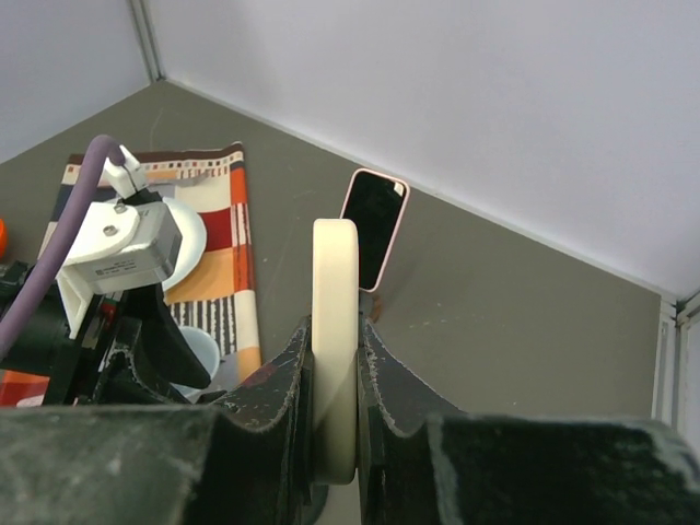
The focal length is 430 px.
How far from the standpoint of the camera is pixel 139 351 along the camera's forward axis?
0.25m

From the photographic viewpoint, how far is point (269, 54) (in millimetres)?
826

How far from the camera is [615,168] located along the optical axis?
653mm

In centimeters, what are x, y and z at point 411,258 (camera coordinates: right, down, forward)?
(10.2, -1.2, 70.7)

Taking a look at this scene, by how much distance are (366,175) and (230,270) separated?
25.6 cm

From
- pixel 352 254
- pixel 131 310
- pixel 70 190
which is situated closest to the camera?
pixel 352 254

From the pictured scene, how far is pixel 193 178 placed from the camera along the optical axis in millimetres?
772

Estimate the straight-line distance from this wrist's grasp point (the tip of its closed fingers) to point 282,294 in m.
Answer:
0.50

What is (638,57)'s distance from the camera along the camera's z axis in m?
0.55

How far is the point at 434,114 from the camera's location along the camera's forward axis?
740mm

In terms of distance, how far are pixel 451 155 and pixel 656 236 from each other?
360 millimetres

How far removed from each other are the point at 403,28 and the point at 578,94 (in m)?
0.28

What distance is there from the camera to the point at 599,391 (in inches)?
23.20

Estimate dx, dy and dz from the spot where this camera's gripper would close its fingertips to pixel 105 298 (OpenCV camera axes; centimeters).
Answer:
(-13.1, -0.3, 8.5)

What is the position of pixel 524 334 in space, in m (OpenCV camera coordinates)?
(0.260, 0.101, 0.637)

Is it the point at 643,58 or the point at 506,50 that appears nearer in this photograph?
the point at 643,58

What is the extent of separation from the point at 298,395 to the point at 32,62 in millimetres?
974

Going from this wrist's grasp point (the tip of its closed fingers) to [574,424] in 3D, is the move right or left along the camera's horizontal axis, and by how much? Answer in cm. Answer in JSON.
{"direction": "right", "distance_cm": 2.2}

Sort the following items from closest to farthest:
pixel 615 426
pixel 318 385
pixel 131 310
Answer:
pixel 615 426 < pixel 318 385 < pixel 131 310

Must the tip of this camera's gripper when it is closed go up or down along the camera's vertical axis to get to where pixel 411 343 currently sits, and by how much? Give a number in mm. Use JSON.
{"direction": "down", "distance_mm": 90}

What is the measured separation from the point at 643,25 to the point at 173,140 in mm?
783

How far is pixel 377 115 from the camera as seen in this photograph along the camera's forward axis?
0.80 m

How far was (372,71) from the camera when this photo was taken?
0.75 m

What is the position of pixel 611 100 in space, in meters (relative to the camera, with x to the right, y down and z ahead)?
(0.370, -0.234, 0.598)

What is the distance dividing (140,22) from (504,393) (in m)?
1.01

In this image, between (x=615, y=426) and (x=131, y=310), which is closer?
(x=615, y=426)

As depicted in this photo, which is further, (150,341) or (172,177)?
(172,177)
